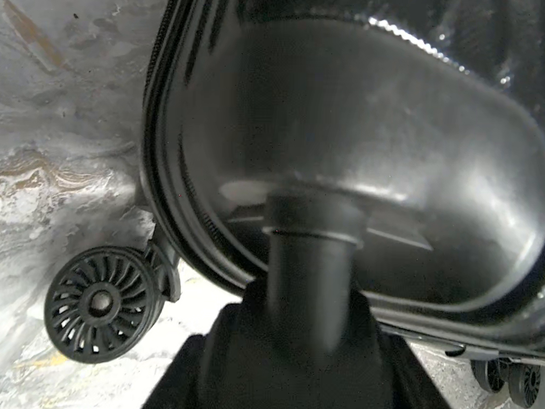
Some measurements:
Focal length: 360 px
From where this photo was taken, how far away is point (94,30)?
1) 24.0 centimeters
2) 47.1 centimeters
1
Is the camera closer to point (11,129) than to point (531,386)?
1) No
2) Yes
2
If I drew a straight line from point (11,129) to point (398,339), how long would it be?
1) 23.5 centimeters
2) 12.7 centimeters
1
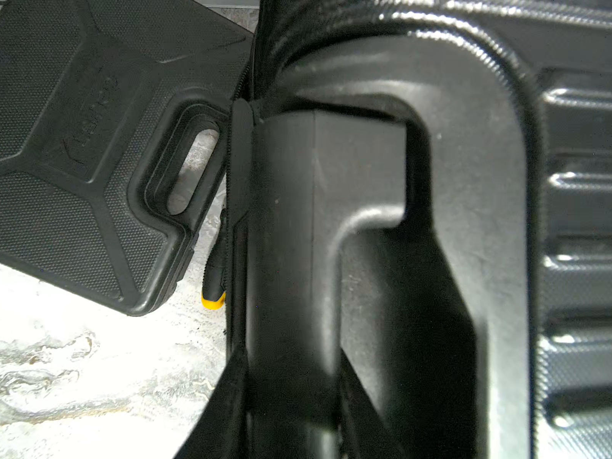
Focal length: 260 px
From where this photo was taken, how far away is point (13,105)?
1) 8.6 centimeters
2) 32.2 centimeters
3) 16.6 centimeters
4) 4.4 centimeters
3
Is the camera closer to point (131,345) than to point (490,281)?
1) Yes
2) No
2
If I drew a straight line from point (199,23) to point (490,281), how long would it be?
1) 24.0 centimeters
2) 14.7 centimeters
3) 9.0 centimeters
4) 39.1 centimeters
1
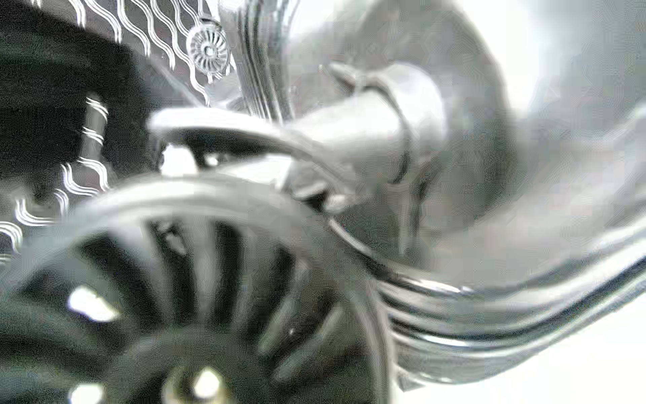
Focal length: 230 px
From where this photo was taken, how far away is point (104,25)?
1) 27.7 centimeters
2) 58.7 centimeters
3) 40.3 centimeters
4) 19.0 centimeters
3
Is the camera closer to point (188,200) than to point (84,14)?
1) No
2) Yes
2
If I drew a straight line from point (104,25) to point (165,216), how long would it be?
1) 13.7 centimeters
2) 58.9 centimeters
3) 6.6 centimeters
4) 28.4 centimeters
2
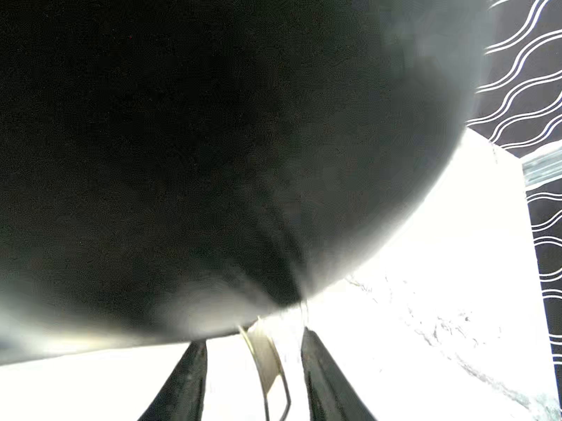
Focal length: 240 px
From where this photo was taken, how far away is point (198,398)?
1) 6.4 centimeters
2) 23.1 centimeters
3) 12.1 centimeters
1
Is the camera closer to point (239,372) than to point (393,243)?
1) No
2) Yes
2
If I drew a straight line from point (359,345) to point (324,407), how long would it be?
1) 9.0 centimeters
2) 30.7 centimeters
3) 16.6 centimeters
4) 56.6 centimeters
3
